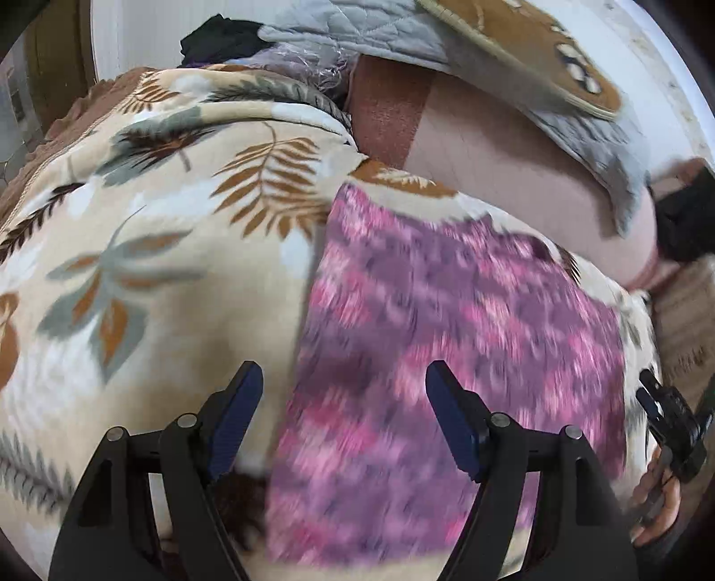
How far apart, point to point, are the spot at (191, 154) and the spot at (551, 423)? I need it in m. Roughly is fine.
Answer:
approximately 0.45 m
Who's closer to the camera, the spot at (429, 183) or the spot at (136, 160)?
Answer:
the spot at (136, 160)
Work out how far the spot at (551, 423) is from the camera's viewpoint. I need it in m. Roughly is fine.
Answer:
approximately 0.18 m
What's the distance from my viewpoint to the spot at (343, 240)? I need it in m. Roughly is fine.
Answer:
approximately 0.21 m
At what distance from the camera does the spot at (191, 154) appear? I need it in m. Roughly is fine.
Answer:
approximately 0.23 m
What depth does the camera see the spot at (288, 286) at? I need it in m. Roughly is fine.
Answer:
approximately 0.20 m
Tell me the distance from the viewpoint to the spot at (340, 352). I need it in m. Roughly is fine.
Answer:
approximately 0.17 m
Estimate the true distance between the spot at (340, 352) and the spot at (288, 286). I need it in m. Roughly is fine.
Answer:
approximately 0.06 m
